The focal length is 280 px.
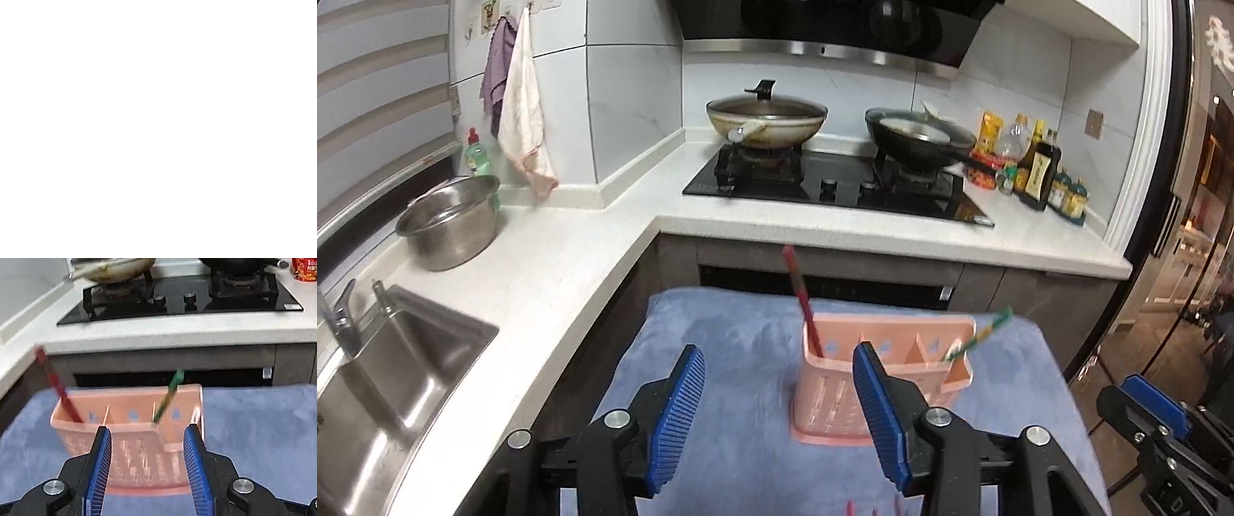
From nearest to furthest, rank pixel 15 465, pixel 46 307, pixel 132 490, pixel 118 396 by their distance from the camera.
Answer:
1. pixel 118 396
2. pixel 132 490
3. pixel 15 465
4. pixel 46 307

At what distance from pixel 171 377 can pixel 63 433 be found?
18.91 inches

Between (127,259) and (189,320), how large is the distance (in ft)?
0.943

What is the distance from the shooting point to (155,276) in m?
1.135

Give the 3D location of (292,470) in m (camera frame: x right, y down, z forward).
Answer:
(0.206, 0.132, 0.379)

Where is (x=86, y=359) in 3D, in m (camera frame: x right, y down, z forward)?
(-0.209, -0.077, 0.779)

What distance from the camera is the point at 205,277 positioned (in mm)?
1058

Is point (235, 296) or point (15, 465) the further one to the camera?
point (235, 296)

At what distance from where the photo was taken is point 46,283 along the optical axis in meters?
1.024

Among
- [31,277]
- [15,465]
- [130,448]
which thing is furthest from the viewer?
[31,277]

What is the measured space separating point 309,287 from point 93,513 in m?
1.050

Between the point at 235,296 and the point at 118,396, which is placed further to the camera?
the point at 235,296

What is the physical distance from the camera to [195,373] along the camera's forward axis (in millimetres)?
758

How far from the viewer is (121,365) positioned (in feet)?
2.531

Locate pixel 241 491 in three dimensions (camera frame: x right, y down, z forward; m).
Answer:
(0.026, 0.032, 0.079)

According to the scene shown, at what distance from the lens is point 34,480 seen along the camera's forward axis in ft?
1.404

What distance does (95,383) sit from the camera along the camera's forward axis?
83.2 cm

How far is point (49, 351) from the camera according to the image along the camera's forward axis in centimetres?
76.6

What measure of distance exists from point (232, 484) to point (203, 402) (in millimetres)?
459

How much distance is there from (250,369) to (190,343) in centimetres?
18.6

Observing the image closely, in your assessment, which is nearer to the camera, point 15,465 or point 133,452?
point 133,452

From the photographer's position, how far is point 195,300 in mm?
788

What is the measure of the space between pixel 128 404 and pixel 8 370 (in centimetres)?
44.4
